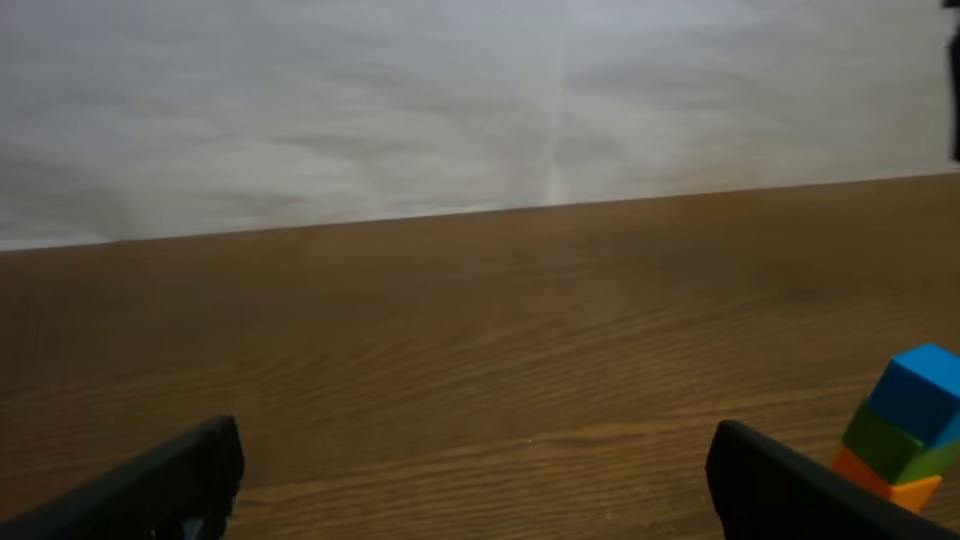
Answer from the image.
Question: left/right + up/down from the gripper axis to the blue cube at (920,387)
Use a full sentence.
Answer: To center the blue cube at (920,387) on the tool axis, the gripper moves 18.6cm right and 6.2cm down.

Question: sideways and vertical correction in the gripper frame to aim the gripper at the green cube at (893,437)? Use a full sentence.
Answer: The in-plane displacement from the gripper axis to the green cube at (893,437) amounts to 18.5cm right and 9.0cm down.

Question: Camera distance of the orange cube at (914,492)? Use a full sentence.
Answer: From the viewpoint of this photo, the orange cube at (914,492) is 22.2cm away.

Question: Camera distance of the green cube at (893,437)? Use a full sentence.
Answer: From the viewpoint of this photo, the green cube at (893,437) is 21.8cm away.

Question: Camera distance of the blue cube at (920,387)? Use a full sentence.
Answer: From the viewpoint of this photo, the blue cube at (920,387) is 20.6cm away.

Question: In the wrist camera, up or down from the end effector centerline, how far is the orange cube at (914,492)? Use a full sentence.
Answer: In the gripper frame, the vertical correction needed to align with the orange cube at (914,492) is 11.5cm down.

